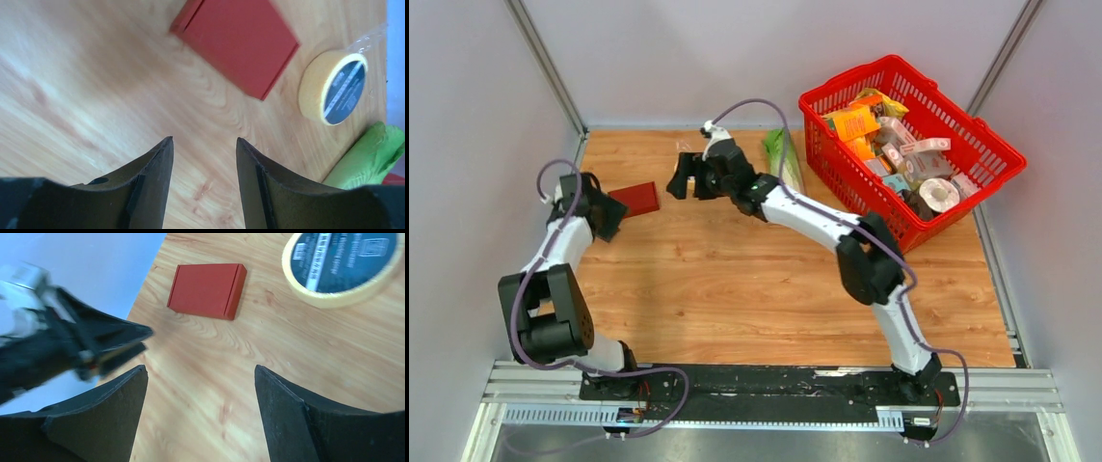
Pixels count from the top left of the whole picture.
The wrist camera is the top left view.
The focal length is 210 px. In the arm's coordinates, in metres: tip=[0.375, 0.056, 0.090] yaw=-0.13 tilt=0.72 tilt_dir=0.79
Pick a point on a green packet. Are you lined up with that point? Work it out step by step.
Green packet: at (372, 158)
Spot straight below the gripper: (167, 109)
Error right in the picture ≈ 0.407 m
Error up in the picture ≈ -0.143 m
Picture right, in the arm's axes = (cos(yaw), sin(yaw)) = (cos(-0.13), sin(-0.13)) = (0.992, -0.130)
Picture up, in the arm's axes = (-sin(yaw), cos(yaw)) = (0.130, 0.992)
Move = error right × picture right + error up × picture up = 0.407 × (0.992, -0.130) + (-0.143) × (0.130, 0.992) = (0.385, -0.195) m
New position = tip + move = (0.375, 0.056) + (0.385, -0.195) = (0.760, -0.139) m
Length of the move = √(0.385² + (-0.195)²) = 0.432 m
Lined up (within 0.02 m)? 0.432 ≥ 0.02, so no
